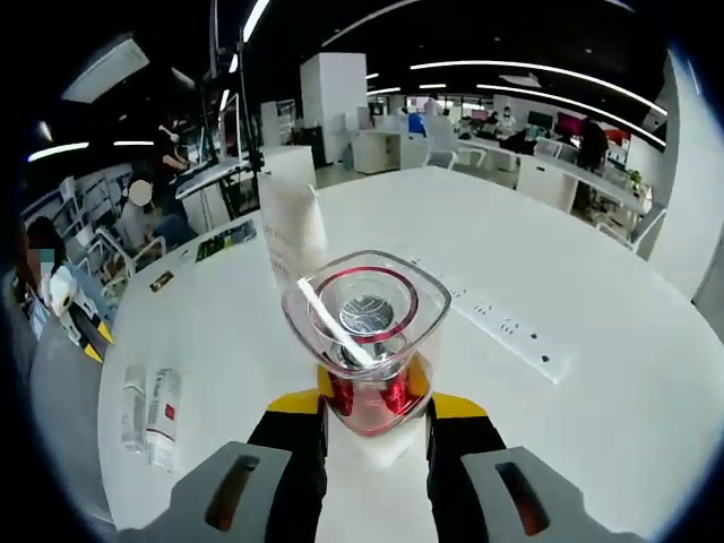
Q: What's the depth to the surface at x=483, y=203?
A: 56.6 cm
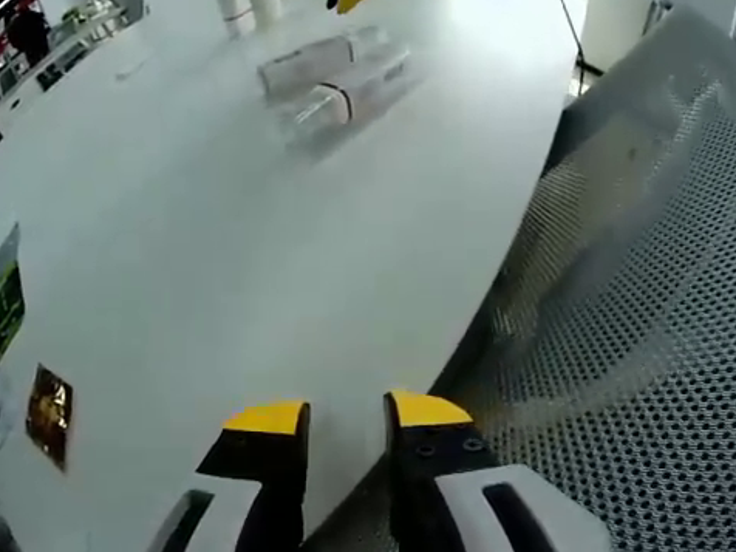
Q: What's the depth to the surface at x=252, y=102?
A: 24.0 cm
